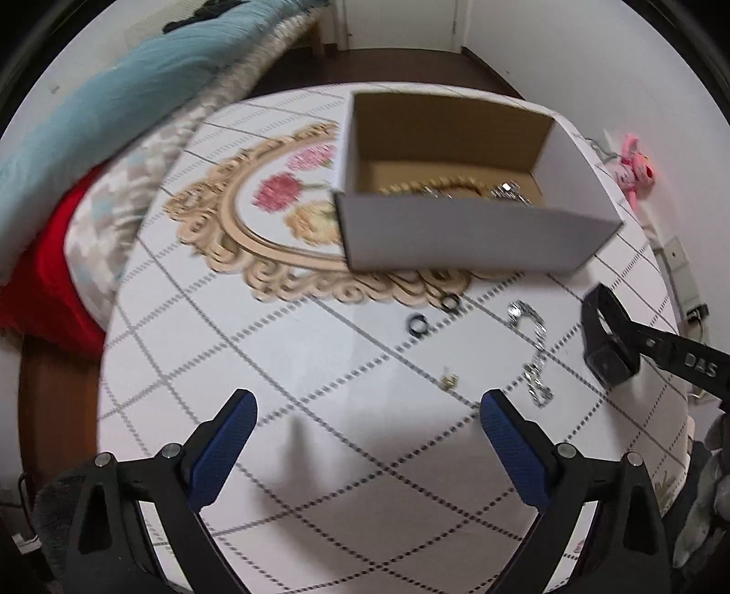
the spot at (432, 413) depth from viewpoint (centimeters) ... 15.1
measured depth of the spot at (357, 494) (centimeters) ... 13.5
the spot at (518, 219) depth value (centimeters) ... 12.8
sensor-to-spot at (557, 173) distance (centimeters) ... 17.7
